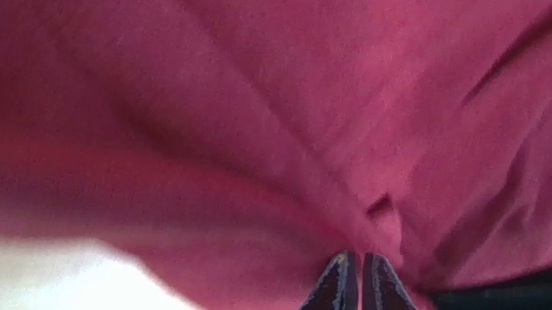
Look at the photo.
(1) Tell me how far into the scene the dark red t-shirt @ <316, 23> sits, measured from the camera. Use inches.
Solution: 5.9
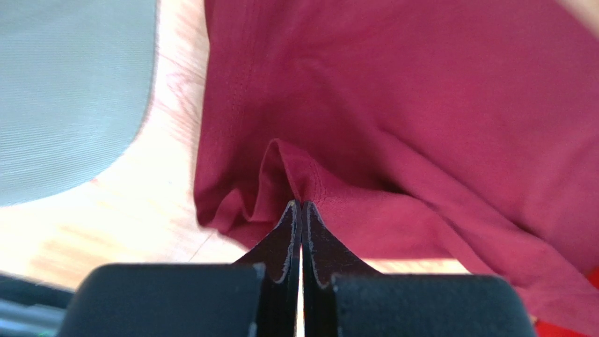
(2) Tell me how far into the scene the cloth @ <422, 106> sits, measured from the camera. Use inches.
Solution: 9.5
